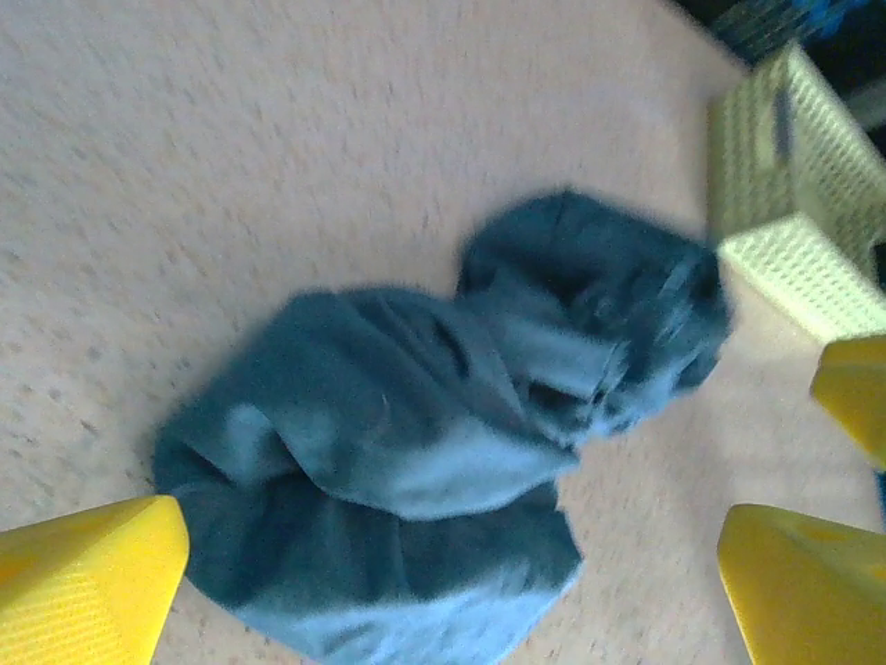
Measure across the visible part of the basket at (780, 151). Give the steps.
Physical size ≈ 27.8 cm
Opposite edges: (797, 46), (797, 322)
Size in the image = 322 − 46 = 276 px
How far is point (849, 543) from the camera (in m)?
0.073
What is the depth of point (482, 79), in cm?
36.6
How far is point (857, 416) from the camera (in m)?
0.187
